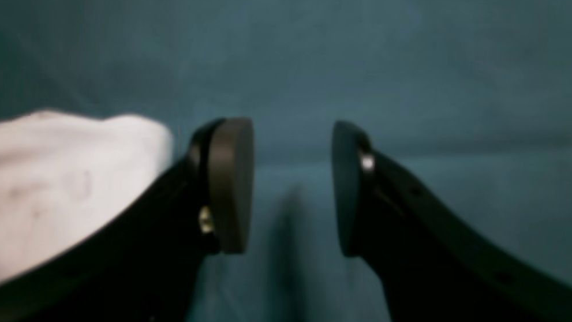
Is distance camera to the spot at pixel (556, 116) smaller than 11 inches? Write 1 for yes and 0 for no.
1

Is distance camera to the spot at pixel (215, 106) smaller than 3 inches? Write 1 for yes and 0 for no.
0

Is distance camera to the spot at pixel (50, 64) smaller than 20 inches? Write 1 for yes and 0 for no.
1

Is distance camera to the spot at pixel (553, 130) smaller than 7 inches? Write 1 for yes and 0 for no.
1

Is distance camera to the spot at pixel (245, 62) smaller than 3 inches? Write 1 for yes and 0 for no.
0

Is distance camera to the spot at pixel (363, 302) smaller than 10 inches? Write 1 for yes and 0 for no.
1

